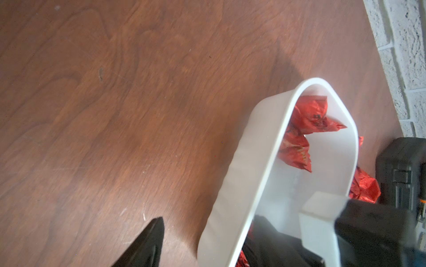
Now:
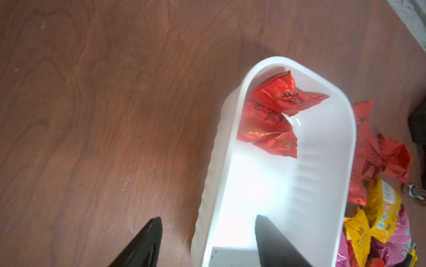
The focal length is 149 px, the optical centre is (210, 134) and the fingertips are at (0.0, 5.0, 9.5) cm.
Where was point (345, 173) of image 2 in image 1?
[345, 191]
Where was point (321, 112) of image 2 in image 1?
[332, 138]
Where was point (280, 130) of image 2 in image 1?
[299, 144]
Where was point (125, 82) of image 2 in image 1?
[170, 60]
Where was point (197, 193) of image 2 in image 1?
[213, 189]
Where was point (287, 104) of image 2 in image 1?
[310, 124]
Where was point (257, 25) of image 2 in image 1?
[291, 44]
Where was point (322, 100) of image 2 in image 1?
[339, 129]
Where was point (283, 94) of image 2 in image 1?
[313, 115]
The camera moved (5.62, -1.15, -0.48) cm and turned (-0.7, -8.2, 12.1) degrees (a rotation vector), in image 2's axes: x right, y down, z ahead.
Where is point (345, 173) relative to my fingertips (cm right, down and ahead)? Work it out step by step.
Same point in image 1: (345, 191)
Lens distortion: small
Without the rotation = (345, 191) rotated by (0.7, 8.2, -12.1) degrees = (400, 161)
Shift in x = 400 − 345 = 55 px
Pixels from centre = 400 − 210 = 190 px
Depth = (focal length × move right − pixels from centre × move ahead) ÷ shift = (149 × 5.62 − 190 × (-0.48)) ÷ 55 = (837.38 − (-91.2)) ÷ 55 = 928.58 ÷ 55 = 16.9 cm
Right of the camera ≈ 15.3 cm
Down from the camera ≈ 4.1 cm
Offset = (right, down, depth) − fingertips = (15.3, 4.1, 16.9) − (0.0, 5.0, 9.5) = (15.3, -0.9, 7.4) cm
Between the fingers? no
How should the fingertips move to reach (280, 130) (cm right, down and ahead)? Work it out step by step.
Same point in image 1: (299, 144)
Lens distortion: small
Without the rotation = (299, 144) rotated by (0.7, 8.2, -12.1) degrees = (331, 120)
Shift in x = 331 − 280 = 51 px
Pixels from centre = 331 − 210 = 121 px
Depth = (focal length × move right − pixels from centre × move ahead) ÷ shift = (149 × 5.62 − 121 × (-0.48)) ÷ 51 = (837.38 − (-58.08)) ÷ 51 = 895.46 ÷ 51 = 17.6 cm
Right of the camera = (x − centre x) × depth ÷ focal length = (280 − 210) × 17.6 ÷ 149 = 8.3 cm
Down from the camera = (y − centre y) × depth ÷ focal length = (130 − 134) × 17.6 ÷ 149 = -0.5 cm
Offset = (right, down, depth) − fingertips = (8.3, -0.5, 17.6) − (0.0, 5.0, 9.5) = (8.3, -5.5, 8.1) cm
Between the fingers? no
